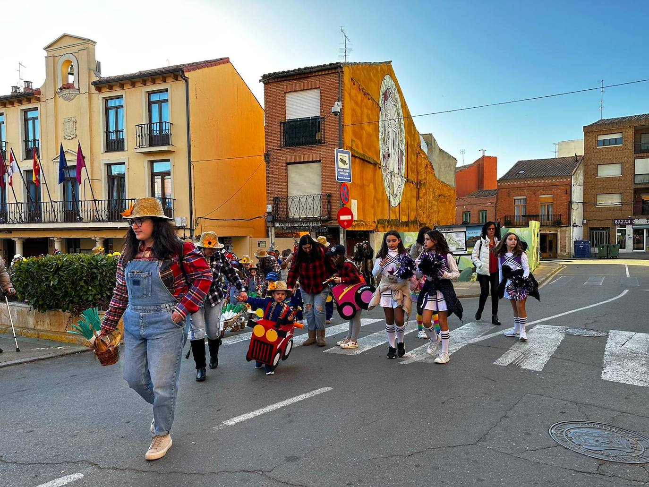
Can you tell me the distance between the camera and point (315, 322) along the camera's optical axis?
7.16 metres

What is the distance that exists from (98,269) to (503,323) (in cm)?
739

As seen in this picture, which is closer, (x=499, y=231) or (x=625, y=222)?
(x=499, y=231)

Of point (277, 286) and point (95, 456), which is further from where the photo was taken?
point (277, 286)

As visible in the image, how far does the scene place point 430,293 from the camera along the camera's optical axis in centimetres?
605

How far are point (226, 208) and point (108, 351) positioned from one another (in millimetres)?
19410

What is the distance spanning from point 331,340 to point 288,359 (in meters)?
1.31

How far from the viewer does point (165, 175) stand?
2103cm

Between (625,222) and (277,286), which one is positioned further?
(625,222)

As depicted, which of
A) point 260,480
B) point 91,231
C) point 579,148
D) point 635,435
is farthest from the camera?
point 579,148

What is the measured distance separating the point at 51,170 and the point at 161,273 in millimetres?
23334

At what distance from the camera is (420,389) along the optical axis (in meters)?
4.93

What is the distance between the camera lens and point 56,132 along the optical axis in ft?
73.4

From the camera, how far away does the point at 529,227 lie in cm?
2234

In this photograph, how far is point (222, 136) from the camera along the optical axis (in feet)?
73.6

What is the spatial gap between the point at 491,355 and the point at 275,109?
16503 millimetres

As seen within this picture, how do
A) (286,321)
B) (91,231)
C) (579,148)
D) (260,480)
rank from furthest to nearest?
(579,148) → (91,231) → (286,321) → (260,480)

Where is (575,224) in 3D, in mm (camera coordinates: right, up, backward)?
(24438, 1843, -44469)

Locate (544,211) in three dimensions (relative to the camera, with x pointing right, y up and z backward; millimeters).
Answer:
(21973, 3203, -45469)

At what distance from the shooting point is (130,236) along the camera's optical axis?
143 inches

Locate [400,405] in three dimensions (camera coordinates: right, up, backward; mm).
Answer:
(745, -1592, -4480)

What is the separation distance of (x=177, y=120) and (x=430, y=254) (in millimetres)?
17203

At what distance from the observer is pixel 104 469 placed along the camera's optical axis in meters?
3.34
